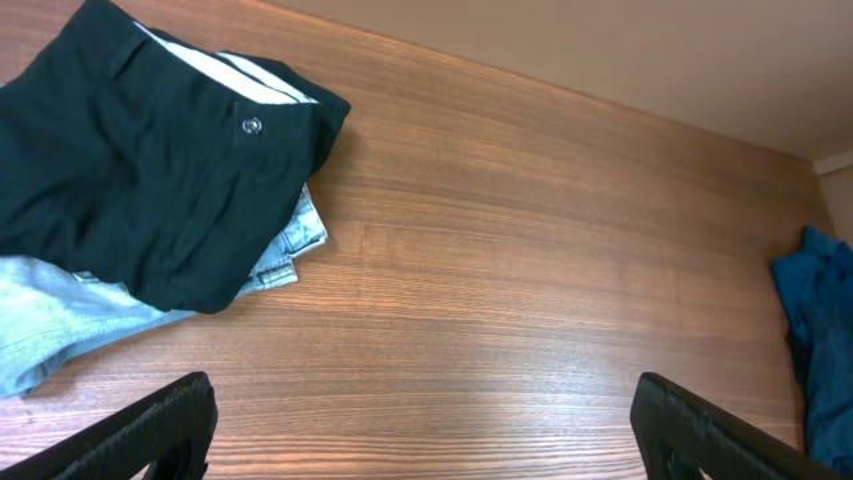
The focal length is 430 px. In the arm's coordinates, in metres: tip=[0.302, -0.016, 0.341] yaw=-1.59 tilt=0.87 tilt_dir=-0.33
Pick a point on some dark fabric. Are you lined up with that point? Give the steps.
Dark fabric: at (149, 194)
Going straight down, the gripper lands at: (295, 400)
Gap right in the picture ~ -0.139 m
Gap up in the picture ~ 0.156 m
Picture right, in the arm's axes = (cos(yaw), sin(yaw)) = (cos(-1.59), sin(-1.59)) = (-0.019, -1.000)
Picture up, in the arm's axes = (-sin(yaw), cos(yaw)) = (1.000, -0.019)
Move = gap right * picture right + gap up * picture up = -0.139 * (-0.019, -1.000) + 0.156 * (1.000, -0.019) = (0.159, 0.136) m
Target = tip + move = (0.302, -0.016) + (0.159, 0.136) = (0.461, 0.120) m
Length of the move = sqrt(0.159**2 + 0.136**2) = 0.209 m
Lined up (within 0.02 m)? 0.209 >= 0.02, so no
